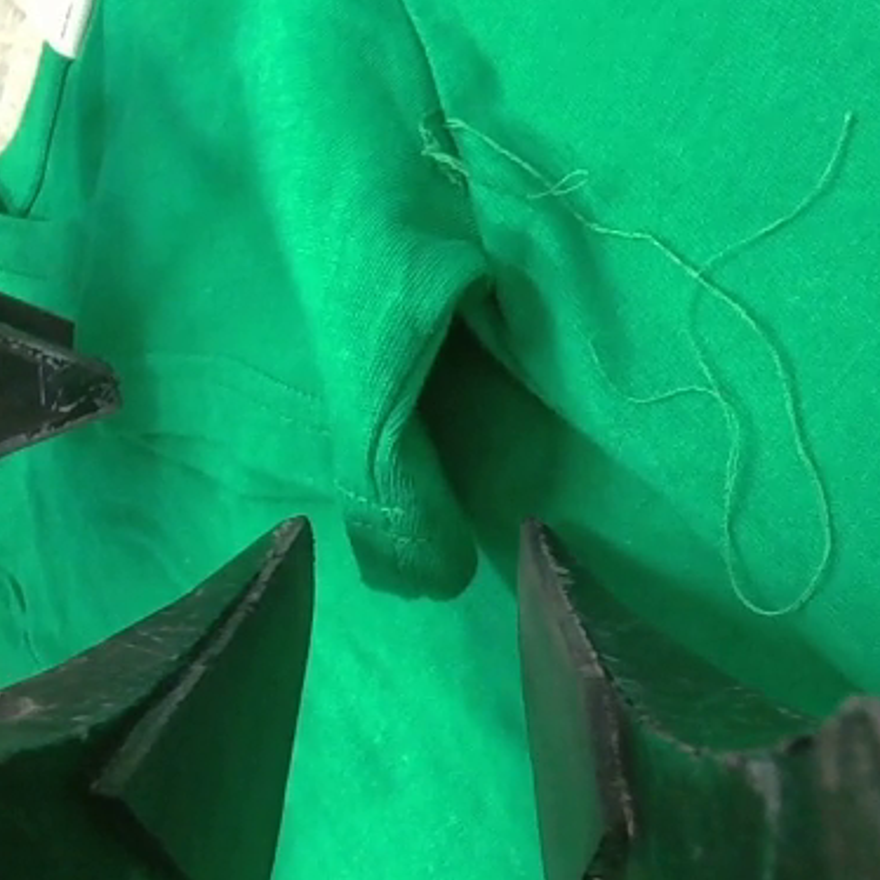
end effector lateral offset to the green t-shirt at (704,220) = right 4 centimeters
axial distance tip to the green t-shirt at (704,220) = 2 centimeters
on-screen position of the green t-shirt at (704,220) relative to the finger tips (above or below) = above
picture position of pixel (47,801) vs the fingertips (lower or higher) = lower
